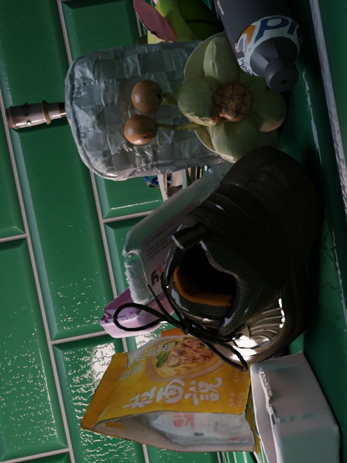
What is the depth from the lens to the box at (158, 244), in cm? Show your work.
Edges: (212, 166), (143, 334)
Actual size across the view ≈ 16.9 cm
Size in pixels = √((212 - 143)² + (334 - 166)²) = 182 px
Focal length ≈ 590 px
Depth = focal length × actual size / size in pixels = 590 × 16.9 / 182 = 54.8 cm
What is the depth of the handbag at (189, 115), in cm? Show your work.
Edges: (70, 130), (282, 95)
Actual size across the view ≈ 17.3 cm
Size in pixels = √((282 - 70)² + (130 - 95)²) = 215 px
Depth = focal length × actual size / size in pixels = 590 × 17.3 / 215 = 47.5 cm
